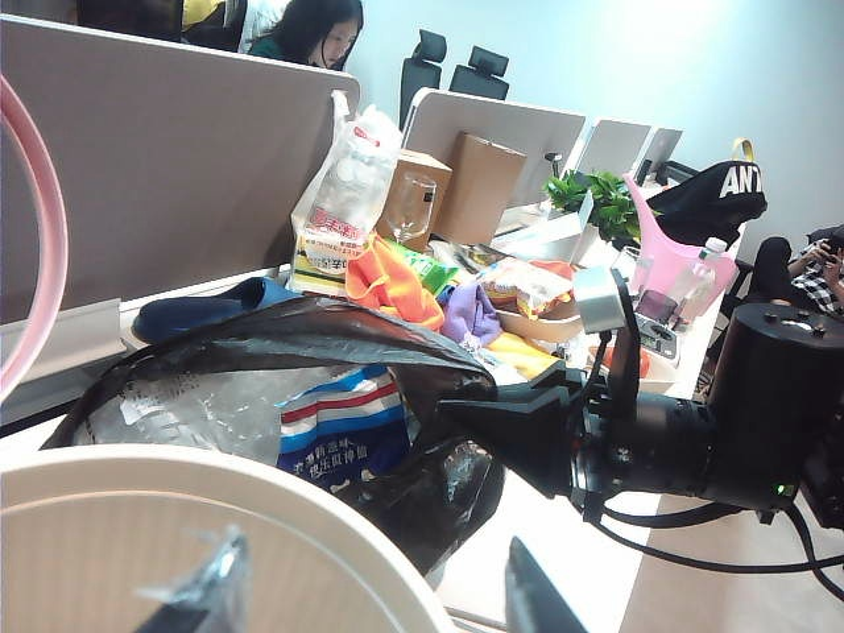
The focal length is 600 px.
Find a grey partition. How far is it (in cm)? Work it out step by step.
Pixel: (172, 172)
Edges: (137, 297), (181, 45)
Apparent span = √((181 - 137)² + (297 - 45)²) = 256 px
Actual span ≈ 32.5 cm
Distance = focal length × actual span / apparent span = 600 × 32.5 / 256 = 76.2 cm
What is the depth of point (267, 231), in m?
0.953
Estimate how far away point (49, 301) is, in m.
0.290
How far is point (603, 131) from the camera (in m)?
2.561
